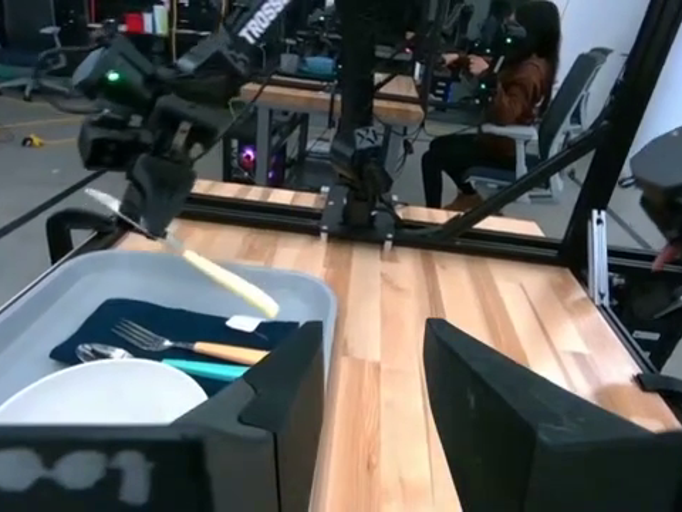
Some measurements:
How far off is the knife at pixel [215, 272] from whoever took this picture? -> In this image, the depth of the knife at pixel [215, 272] is roughly 60.7 cm.
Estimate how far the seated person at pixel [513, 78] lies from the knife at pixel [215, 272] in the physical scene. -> The real-world distance between the knife at pixel [215, 272] and the seated person at pixel [513, 78] is approximately 207.2 cm.
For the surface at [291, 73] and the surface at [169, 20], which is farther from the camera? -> Between the surface at [169, 20] and the surface at [291, 73], the one that lies farther from the camera is the surface at [169, 20].
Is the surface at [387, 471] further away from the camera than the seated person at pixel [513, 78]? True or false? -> False.
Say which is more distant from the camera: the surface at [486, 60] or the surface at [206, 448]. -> Depth comparison of the surface at [486, 60] and the surface at [206, 448]: the farther is the surface at [486, 60].
